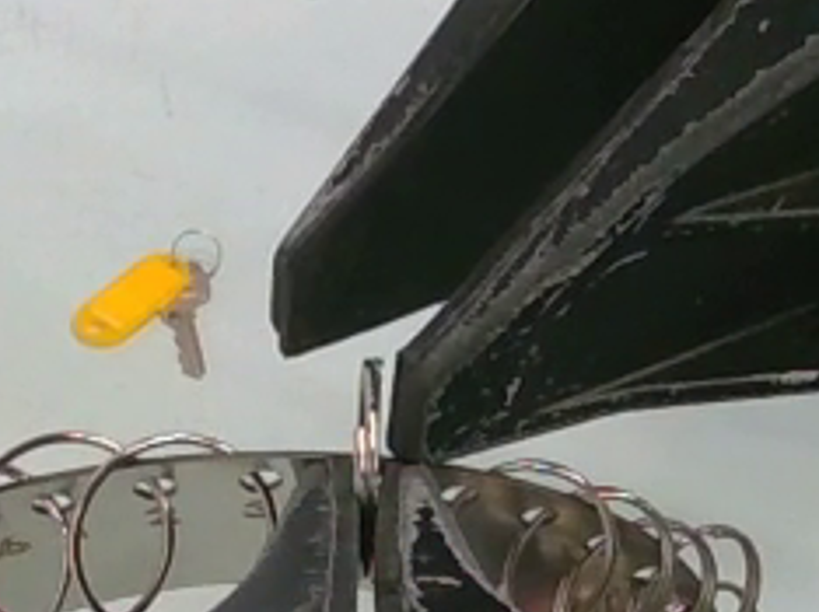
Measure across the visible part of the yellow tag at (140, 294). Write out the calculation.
Real span ≈ 4.9 cm
Edges: (78, 341), (184, 261)
Span in the image = √((184 − 78)² + (341 − 261)²) = 133 px
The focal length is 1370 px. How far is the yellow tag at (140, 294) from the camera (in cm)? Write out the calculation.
Distance from the camera = focal length × real span / span in the image = 1370 × 4.9 / 133 = 50.5 cm
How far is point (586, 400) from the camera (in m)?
0.159
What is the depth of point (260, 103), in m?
0.572
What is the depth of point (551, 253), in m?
0.144
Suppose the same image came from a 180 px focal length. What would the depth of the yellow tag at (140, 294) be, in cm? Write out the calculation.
Distance from the camera = focal length × real span / span in the image = 180 × 4.9 / 133 = 6.6 cm
